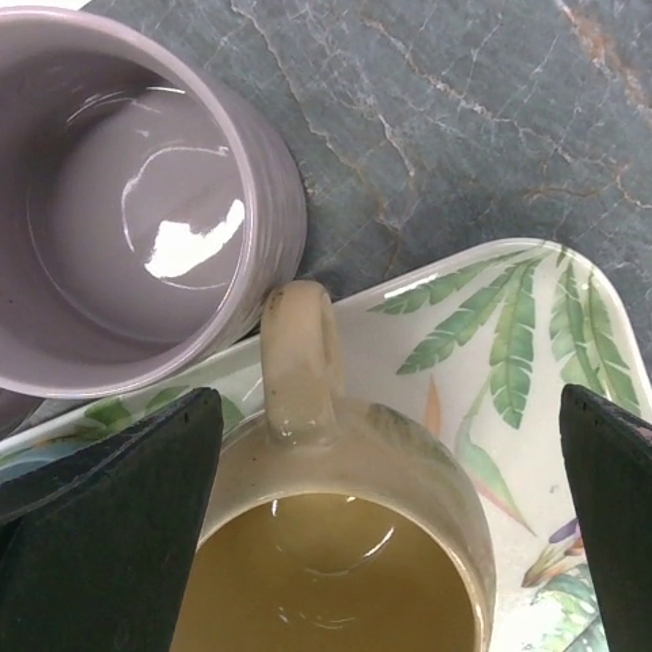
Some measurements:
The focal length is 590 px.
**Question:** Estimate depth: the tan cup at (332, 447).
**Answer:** approx. 15.2 cm

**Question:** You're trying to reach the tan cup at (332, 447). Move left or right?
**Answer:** left

